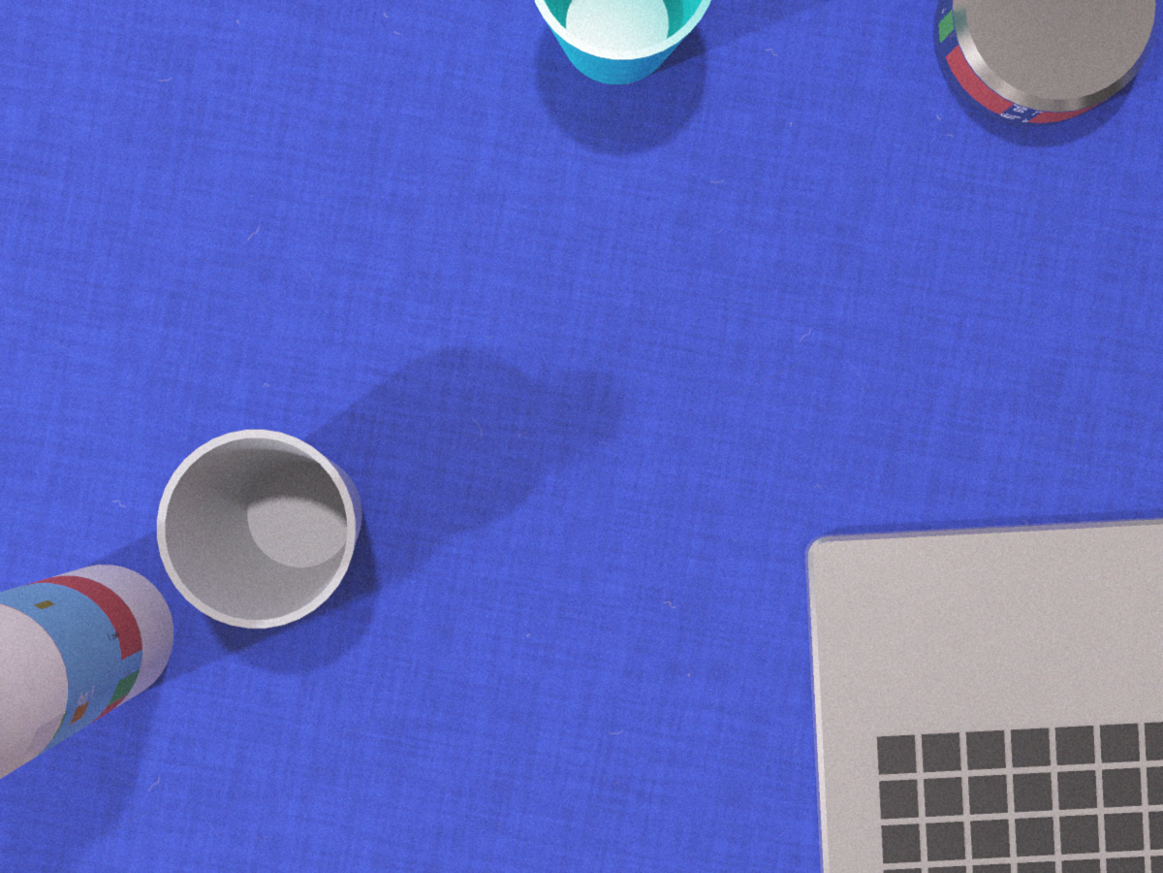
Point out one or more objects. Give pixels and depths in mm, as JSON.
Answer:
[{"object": "cup", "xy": [258, 528], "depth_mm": 551}]

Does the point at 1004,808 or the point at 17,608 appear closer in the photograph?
the point at 17,608

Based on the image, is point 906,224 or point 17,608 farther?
point 906,224

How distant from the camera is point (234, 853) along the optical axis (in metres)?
0.56

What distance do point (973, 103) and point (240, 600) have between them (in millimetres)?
366

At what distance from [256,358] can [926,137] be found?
305 mm

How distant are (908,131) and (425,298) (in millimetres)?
221

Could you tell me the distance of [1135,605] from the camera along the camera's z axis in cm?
54.4

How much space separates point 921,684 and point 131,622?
0.33 metres

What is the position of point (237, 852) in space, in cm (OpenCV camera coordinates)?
(-15.0, 18.1, 55.7)

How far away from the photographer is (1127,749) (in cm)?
54.4

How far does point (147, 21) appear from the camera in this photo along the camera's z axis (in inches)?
21.77

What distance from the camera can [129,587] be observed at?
533mm

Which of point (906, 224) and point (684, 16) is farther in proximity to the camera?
point (906, 224)

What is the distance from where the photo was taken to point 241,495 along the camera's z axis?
541 millimetres

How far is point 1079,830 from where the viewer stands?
21.42 inches

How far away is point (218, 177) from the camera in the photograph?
554mm

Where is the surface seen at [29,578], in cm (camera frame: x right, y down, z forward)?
(-24.0, 6.2, 55.6)
